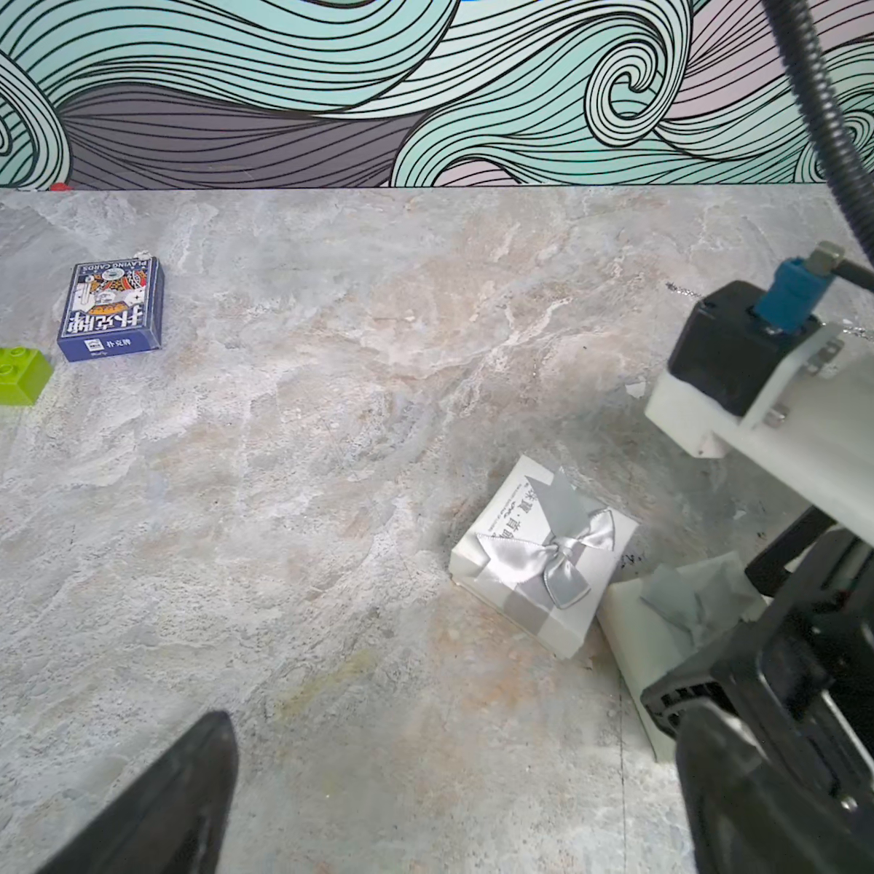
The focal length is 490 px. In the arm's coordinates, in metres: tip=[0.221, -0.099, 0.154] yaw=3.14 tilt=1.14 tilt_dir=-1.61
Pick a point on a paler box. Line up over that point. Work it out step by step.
Paler box: pixel (642, 636)
Going straight down, the gripper lands at: (427, 801)
Error right in the image ≈ 0.101 m
Error up in the image ≈ 0.060 m
Image right, in the arm's axes = (cos(yaw), sin(yaw)) = (cos(3.14), sin(3.14)) = (-1.000, 0.002)
Image up, in the arm's axes = (-sin(yaw), cos(yaw)) = (-0.002, -1.000)
Move = error right × image right + error up × image up = 0.101 × (-1.000, 0.002) + 0.060 × (-0.002, -1.000) = (-0.101, -0.060) m
New position = tip + move = (0.221, -0.099) + (-0.101, -0.060) = (0.120, -0.159) m
Distance to move = √((-0.101)² + (-0.060)²) = 0.117 m
Lined up already (within 0.02 m)? 0.117 ≥ 0.02, so no
